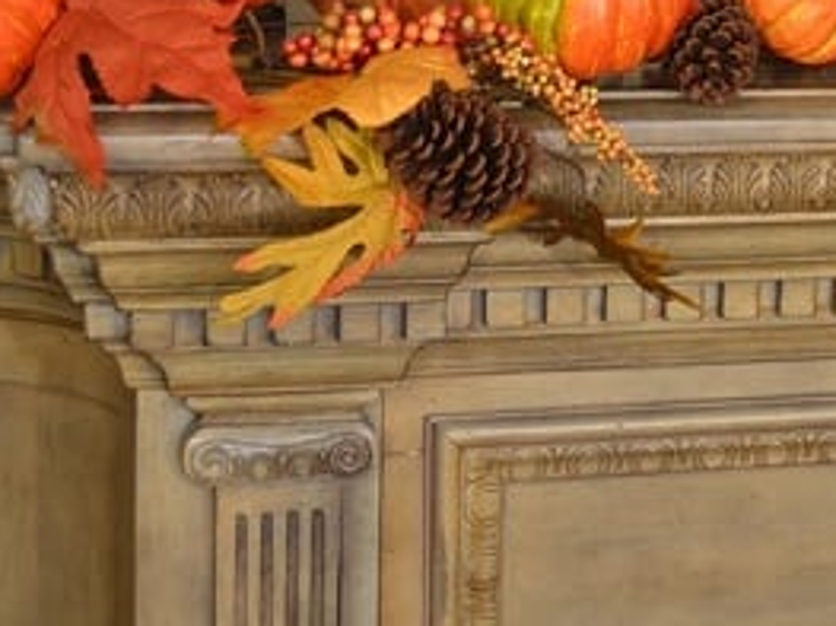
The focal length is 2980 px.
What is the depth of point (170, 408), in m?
1.918
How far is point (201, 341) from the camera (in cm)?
190.0
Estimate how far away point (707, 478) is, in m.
2.050
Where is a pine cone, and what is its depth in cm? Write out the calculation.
Position in the image: (459, 154)
Opposite edges: (389, 125), (526, 182)
Apparent size = sqrt((526 - 389)**2 + (182 - 125)**2) = 148 px
True size ~ 9.1 cm
Depth = focal length * true size / apparent size = 2980 * 9.1 / 148 = 183.2 cm
